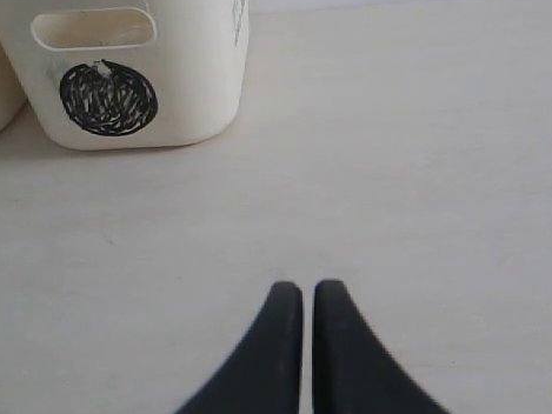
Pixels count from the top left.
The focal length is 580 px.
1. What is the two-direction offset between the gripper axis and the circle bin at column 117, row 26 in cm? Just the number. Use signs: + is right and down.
[-16.0, -1.0]
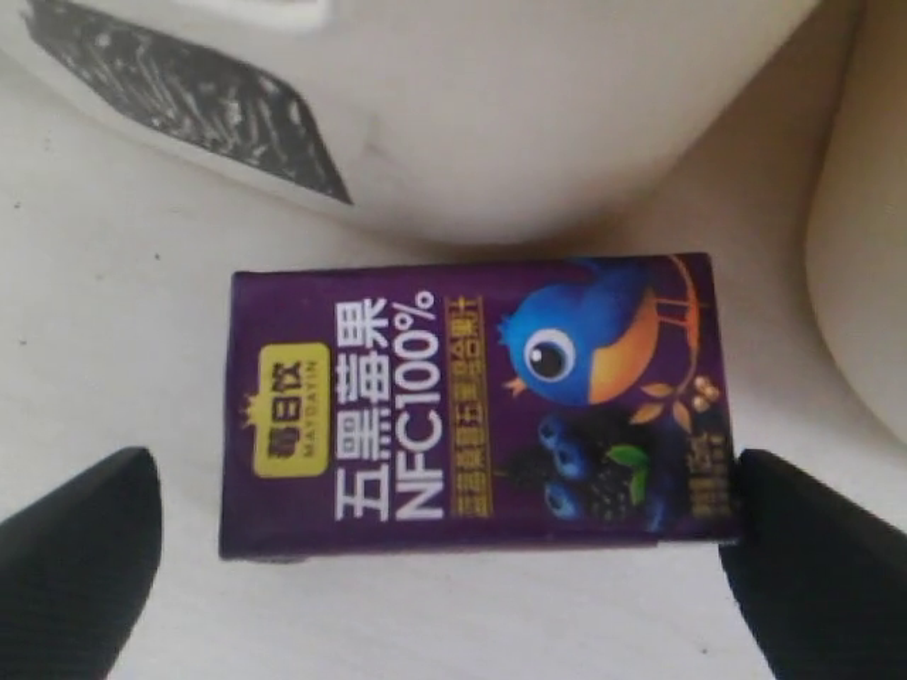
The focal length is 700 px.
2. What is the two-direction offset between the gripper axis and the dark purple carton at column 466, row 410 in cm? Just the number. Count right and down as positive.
[+0.3, -1.6]
